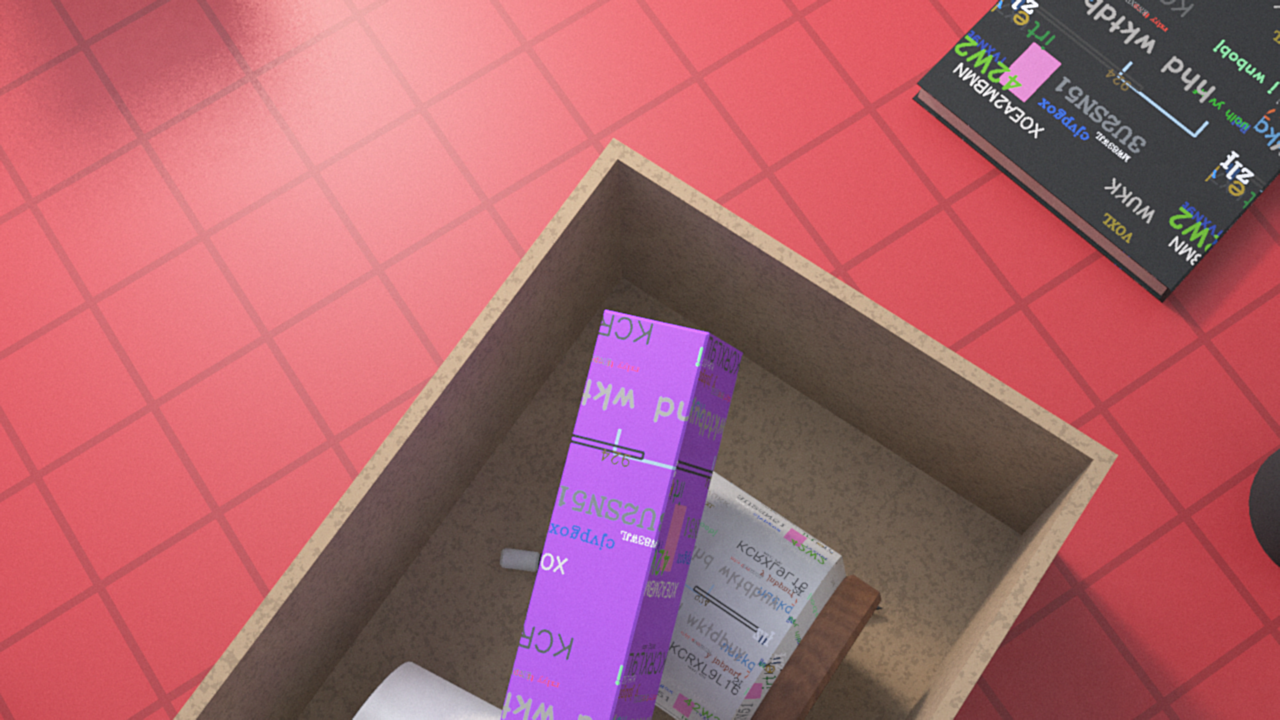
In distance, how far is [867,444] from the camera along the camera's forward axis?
70.0 cm

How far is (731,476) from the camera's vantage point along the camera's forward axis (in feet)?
2.283

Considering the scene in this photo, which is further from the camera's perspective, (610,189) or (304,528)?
(304,528)

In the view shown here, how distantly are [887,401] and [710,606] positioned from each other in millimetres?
112

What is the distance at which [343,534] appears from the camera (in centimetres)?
57.9

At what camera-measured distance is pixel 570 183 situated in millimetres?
737

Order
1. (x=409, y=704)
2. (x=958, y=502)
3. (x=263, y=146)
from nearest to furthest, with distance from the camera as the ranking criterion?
(x=409, y=704)
(x=958, y=502)
(x=263, y=146)

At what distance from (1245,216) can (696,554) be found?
29.4cm

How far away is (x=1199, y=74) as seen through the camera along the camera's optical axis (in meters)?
0.735

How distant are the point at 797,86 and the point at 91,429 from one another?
32.2 centimetres

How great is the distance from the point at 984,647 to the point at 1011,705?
12.4cm

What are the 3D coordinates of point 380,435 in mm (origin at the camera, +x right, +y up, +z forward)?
(-103, -30, 705)

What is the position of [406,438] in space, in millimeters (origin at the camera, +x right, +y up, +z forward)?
(-76, -26, 580)

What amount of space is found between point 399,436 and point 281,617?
0.227 ft

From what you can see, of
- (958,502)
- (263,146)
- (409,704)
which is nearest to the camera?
(409,704)

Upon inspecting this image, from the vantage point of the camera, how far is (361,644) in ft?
2.219

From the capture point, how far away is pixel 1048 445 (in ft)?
1.938

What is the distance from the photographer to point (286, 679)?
621 millimetres

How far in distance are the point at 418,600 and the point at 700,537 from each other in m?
0.137

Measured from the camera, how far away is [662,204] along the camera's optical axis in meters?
0.621

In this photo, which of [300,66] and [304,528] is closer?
[304,528]

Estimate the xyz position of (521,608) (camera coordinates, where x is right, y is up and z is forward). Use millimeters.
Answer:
(-45, -95, 680)
